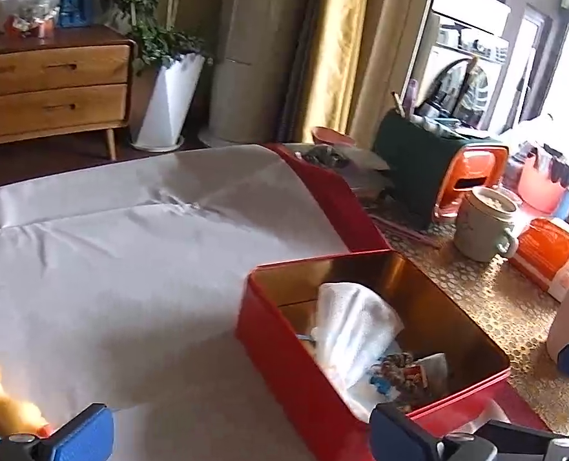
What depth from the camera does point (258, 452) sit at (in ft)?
1.034

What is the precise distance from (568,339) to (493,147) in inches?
11.99

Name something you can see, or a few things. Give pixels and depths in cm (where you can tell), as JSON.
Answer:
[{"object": "scrunchie", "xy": [394, 366], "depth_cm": 37.4}, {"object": "red tin", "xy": [298, 382], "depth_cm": 33.4}, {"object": "white mesh pouch", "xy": [352, 331]}, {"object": "white printed cloth", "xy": [131, 279], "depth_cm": 44.8}]

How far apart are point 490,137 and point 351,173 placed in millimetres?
227

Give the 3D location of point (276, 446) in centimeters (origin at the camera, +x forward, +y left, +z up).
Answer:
(32.2, 0.4, -15.4)

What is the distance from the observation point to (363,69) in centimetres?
172.7

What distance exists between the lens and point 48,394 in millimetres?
313

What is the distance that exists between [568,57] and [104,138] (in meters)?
2.641

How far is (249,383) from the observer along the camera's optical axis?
0.368 meters

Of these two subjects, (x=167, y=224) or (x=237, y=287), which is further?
(x=167, y=224)

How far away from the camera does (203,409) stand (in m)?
0.338

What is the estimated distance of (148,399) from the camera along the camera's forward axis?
333 mm

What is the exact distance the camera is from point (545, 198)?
240.1 centimetres

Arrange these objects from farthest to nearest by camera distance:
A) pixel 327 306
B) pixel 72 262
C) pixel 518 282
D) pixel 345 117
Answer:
pixel 345 117
pixel 518 282
pixel 72 262
pixel 327 306

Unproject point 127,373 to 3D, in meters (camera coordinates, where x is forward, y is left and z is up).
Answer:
(0.350, 0.122, -0.110)

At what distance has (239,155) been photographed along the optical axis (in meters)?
0.639

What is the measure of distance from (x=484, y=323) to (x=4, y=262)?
1.716 feet

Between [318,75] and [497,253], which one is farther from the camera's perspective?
[318,75]
